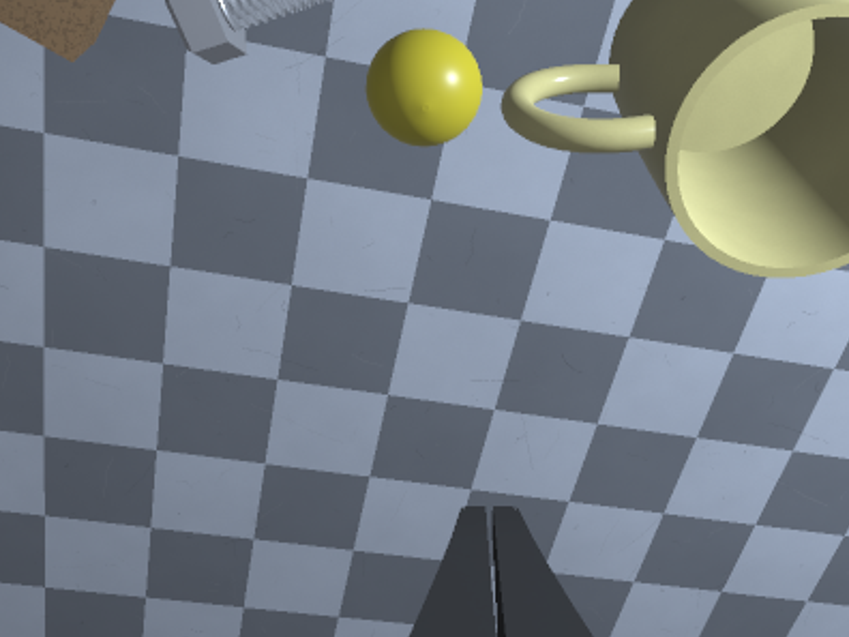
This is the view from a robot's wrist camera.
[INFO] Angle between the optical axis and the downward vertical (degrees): 33°
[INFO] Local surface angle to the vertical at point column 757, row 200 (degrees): 1°
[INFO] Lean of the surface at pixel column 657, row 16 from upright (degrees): 2°
